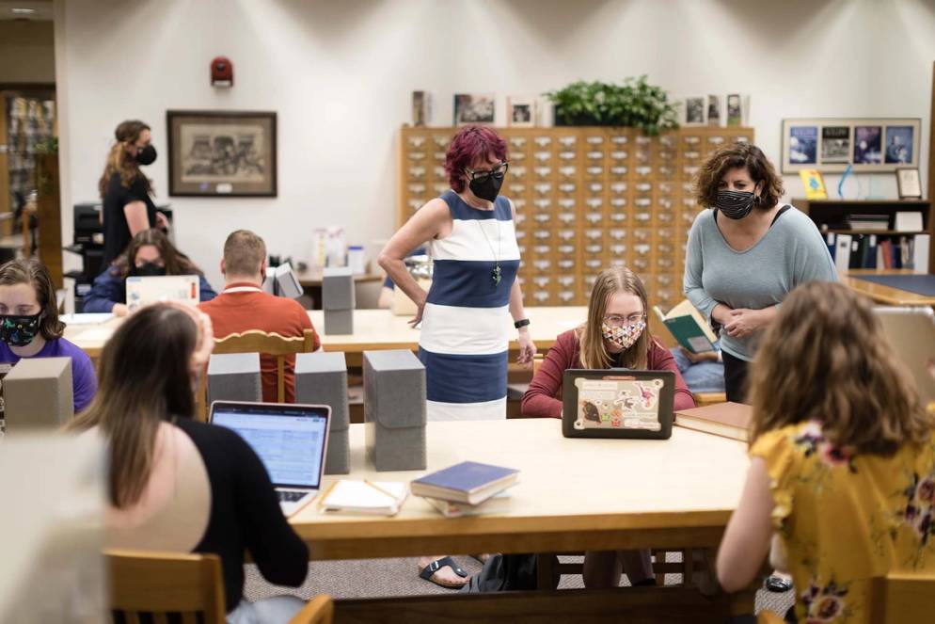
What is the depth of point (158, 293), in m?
4.684
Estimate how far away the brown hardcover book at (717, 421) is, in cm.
288.1
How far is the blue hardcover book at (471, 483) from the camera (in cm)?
224.2
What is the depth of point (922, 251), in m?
8.461
